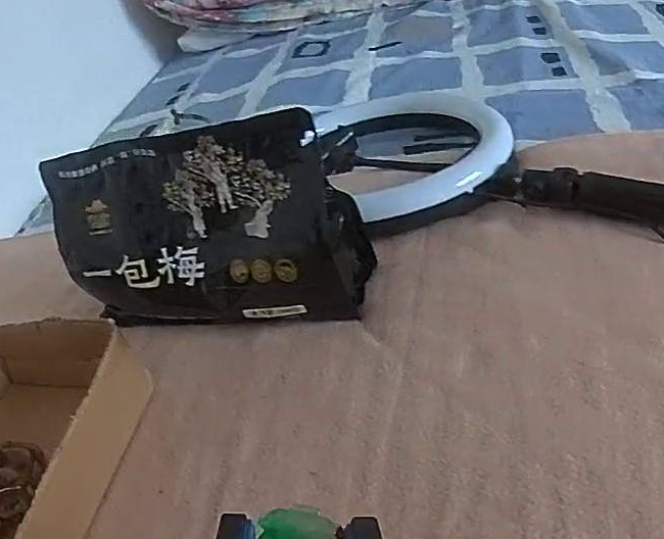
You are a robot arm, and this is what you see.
Does the camera see the spot at (423, 96) at a greater distance than the spot at (653, 455)?
A) No
B) Yes
B) Yes
what is distance of the spot at (439, 55) to the camera
A) 32.8 inches
B) 52.3 inches
C) 83.4 inches
A) 32.8 inches
Any idea how far the spot at (641, 361) is from the spot at (235, 480)?
A) 45.3 inches
B) 96.5 inches
C) 10.0 inches
D) 21.3 inches
C) 10.0 inches
For the spot at (550, 81) and the spot at (235, 480), whose distance to the camera is larger?
A) the spot at (550, 81)
B) the spot at (235, 480)
A) the spot at (550, 81)
Determine whether the spot at (641, 361) is positioned at a distance of less than 8.4 inches from the camera.
A) No
B) Yes
A) No
Estimate the distance from the camera to the spot at (253, 222).
A) 35.2 inches
B) 7.9 inches
C) 16.7 inches
D) 74.4 inches
C) 16.7 inches
What's the straight distance from the spot at (550, 81) over to the spot at (439, 55)?
A) 7.5 inches
B) 15.2 inches
A) 7.5 inches
